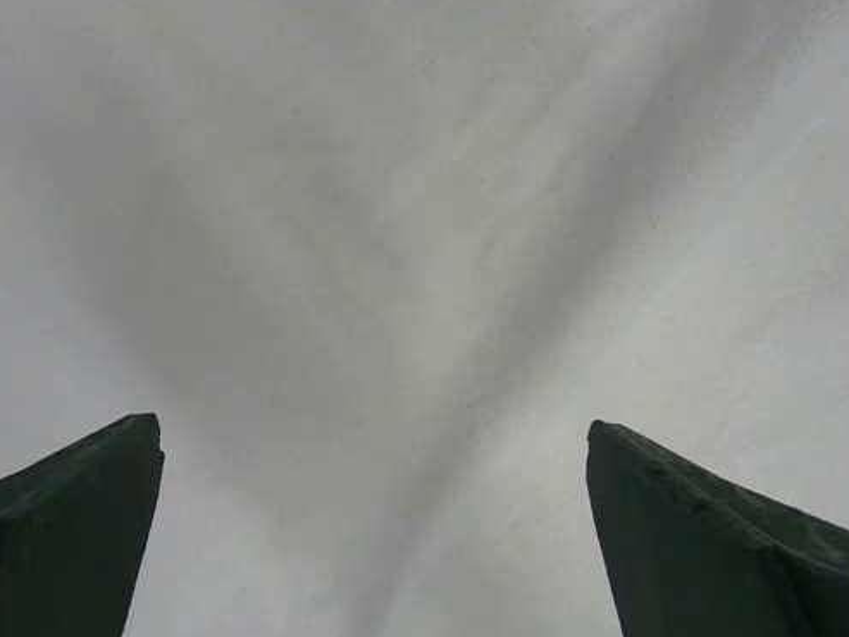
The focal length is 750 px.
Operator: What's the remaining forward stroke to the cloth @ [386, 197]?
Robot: ~0.088 metres
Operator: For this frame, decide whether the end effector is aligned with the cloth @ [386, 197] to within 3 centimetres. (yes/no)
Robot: yes
